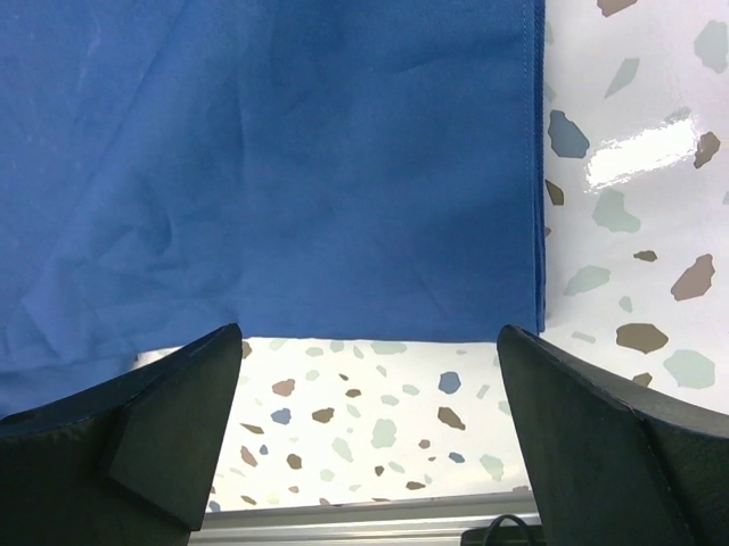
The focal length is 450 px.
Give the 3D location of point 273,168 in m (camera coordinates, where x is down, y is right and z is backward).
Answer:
(-0.052, -0.046, -0.208)

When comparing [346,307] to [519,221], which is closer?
[519,221]

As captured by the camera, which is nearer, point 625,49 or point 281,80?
point 625,49

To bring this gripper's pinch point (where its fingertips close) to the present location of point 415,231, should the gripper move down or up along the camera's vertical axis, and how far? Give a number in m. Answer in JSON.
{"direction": "up", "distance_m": 0.040}

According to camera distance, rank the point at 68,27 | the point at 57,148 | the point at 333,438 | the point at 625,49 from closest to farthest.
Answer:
the point at 625,49 → the point at 68,27 → the point at 57,148 → the point at 333,438

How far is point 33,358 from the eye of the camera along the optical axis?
1.126ft

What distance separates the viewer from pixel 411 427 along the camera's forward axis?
0.886ft

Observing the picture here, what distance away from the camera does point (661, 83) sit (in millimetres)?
160

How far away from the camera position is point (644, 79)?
16.1 centimetres

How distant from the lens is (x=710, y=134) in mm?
162

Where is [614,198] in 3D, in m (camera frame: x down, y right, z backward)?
(-0.033, 0.098, -0.181)

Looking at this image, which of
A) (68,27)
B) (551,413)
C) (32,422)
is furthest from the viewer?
(68,27)

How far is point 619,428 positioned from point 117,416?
87 millimetres

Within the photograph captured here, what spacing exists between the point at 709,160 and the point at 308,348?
0.690ft

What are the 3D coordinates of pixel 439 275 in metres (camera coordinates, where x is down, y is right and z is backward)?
(-0.002, 0.031, -0.212)

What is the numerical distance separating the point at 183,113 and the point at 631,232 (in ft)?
0.682

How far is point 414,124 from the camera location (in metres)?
0.182

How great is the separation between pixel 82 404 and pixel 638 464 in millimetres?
96

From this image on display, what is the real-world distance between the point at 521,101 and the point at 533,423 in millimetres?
118

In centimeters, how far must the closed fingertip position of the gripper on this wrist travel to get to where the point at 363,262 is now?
7.4

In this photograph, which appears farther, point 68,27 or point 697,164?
point 68,27

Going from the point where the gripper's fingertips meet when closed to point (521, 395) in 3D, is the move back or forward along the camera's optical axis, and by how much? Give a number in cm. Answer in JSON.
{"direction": "back", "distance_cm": 2.3}

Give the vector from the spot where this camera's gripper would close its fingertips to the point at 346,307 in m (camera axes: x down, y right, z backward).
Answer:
(-0.004, -0.013, -0.084)

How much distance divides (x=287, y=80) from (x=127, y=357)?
230mm

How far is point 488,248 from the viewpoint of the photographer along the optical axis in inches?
7.87

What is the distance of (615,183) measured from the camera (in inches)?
7.03

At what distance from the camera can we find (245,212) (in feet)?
0.735
